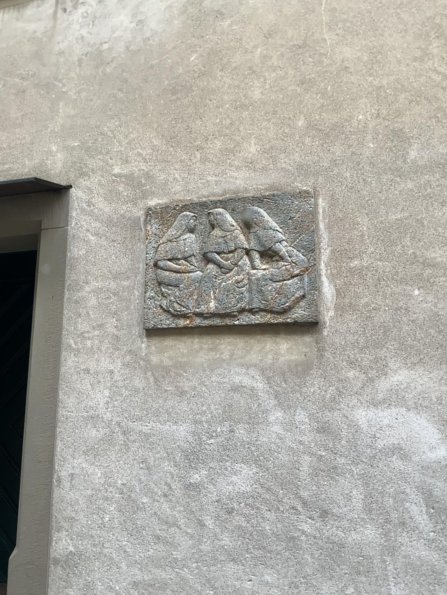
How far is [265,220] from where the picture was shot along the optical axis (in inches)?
85.3

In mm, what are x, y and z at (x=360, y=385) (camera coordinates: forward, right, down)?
(1949, 544, 373)

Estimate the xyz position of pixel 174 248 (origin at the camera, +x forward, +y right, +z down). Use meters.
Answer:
(2.25, -0.22, -0.19)

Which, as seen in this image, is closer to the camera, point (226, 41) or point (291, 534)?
point (291, 534)

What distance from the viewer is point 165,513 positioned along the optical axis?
204 centimetres

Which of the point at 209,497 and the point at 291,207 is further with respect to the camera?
the point at 291,207

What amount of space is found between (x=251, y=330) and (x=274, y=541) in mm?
829

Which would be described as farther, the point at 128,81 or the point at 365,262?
the point at 128,81

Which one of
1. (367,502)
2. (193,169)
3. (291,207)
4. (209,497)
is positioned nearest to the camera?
(367,502)

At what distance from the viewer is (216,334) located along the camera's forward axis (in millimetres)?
2143

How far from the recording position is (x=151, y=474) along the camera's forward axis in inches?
82.3

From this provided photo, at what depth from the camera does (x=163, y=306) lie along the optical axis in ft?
7.25

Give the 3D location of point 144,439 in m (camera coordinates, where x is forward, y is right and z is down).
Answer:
(2.13, -0.34, 0.64)

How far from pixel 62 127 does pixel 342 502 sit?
2215 millimetres

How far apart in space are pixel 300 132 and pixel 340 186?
1.05 ft

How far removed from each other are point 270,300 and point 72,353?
3.13 ft

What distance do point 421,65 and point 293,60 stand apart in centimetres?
57

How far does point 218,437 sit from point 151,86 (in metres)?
1.74

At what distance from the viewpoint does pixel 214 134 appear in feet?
7.72

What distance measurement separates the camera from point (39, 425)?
228cm

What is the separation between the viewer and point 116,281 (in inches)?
91.2

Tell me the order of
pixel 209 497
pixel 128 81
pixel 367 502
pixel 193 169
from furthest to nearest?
pixel 128 81 → pixel 193 169 → pixel 209 497 → pixel 367 502

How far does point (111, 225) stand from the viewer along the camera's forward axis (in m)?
2.38
